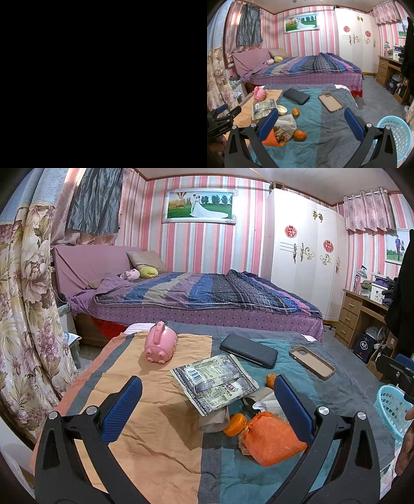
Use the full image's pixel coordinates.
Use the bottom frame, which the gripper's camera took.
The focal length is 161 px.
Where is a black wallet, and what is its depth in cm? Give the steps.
Pixel: (250, 350)
Endpoints: (223, 339), (276, 360)
Size in pixels = sqrt((276 - 223)^2 + (360 - 339)^2) = 57 px
Actual size: about 15.4 cm
Distance from the camera = focal length * actual size / size in pixels = 161 * 15.4 / 57 = 43.5 cm
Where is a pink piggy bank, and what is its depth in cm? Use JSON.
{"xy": [161, 346], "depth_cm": 34.3}
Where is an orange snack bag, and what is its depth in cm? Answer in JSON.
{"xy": [269, 439], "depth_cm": 15.4}
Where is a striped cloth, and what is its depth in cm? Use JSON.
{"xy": [161, 429], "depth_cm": 20.5}
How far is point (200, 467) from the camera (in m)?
0.154
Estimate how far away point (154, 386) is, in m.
0.293
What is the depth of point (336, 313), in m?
2.172
